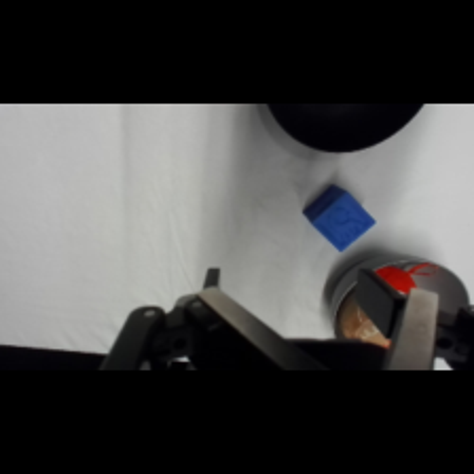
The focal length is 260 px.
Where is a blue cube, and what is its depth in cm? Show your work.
Pixel: (339, 216)
Edges: (322, 233), (354, 202)
Size in pixels = sqrt((354 - 322)^2 + (233 - 202)^2) = 45 px
Physical size: about 5.1 cm
Distance from the camera = focal length * physical size / size in pixels = 260 * 5.1 / 45 = 29.5 cm
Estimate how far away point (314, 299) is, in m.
0.402
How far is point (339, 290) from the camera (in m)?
0.362
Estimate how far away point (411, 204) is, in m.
0.349
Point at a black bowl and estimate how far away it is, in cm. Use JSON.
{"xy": [339, 125], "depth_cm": 30.0}
